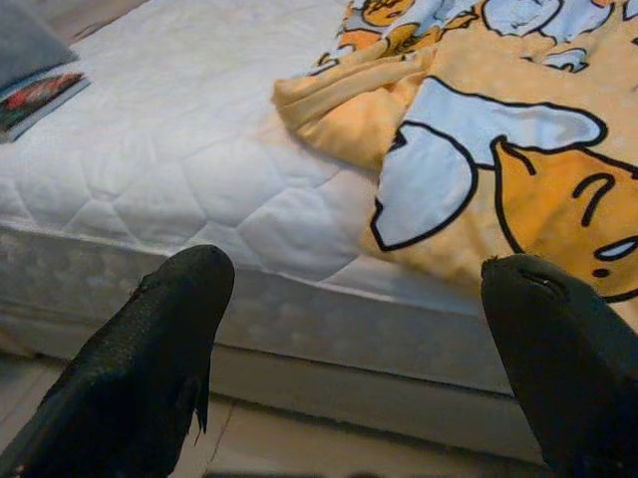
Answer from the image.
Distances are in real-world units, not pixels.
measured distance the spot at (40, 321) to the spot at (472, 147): 92.1 cm
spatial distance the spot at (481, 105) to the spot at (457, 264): 16.0 cm
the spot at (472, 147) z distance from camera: 35.9 cm
